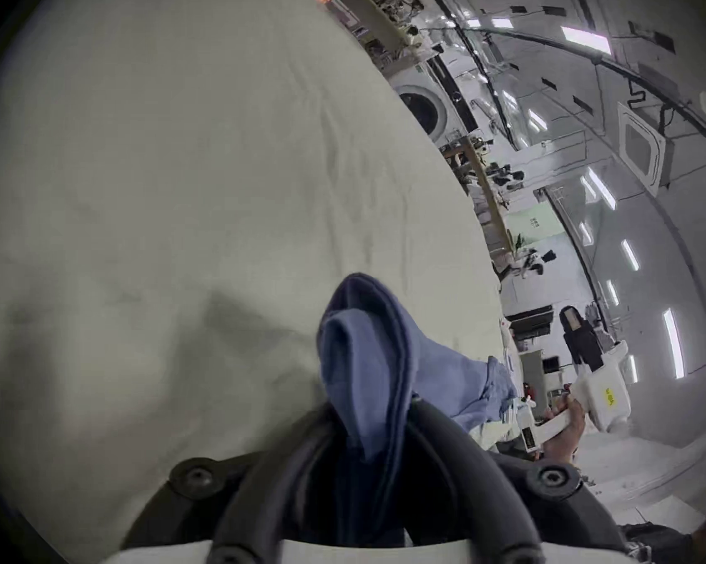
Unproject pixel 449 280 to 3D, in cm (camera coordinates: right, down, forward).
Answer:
(19.0, -0.2, 44.3)

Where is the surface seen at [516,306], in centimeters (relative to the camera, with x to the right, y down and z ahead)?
(347.1, 54.9, 424.6)

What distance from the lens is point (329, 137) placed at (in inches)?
9.19

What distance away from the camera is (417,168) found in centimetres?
49.9

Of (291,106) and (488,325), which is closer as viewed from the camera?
(291,106)

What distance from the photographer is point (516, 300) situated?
4.270 metres

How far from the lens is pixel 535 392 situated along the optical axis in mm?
2553

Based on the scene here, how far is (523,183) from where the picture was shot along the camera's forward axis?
17.541ft

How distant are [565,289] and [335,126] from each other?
18.666ft

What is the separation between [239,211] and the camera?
0.444ft

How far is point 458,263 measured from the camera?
21.28 inches

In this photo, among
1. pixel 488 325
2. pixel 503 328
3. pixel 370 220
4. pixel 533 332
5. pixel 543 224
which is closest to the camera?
pixel 370 220

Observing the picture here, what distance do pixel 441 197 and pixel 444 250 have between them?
0.224 m

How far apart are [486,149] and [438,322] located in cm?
735.6

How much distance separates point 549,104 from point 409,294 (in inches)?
383.32

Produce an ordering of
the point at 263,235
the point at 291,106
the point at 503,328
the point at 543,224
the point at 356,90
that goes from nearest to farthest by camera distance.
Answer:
the point at 263,235, the point at 291,106, the point at 356,90, the point at 503,328, the point at 543,224

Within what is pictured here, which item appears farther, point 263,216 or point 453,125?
point 453,125

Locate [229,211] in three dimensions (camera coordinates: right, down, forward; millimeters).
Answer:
(-76, -42, 129)

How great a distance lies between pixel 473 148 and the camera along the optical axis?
1353 mm

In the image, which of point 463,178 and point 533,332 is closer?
point 463,178

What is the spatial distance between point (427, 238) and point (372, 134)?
0.203 metres

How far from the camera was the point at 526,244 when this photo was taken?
419.5 centimetres

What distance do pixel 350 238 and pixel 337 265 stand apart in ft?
0.127
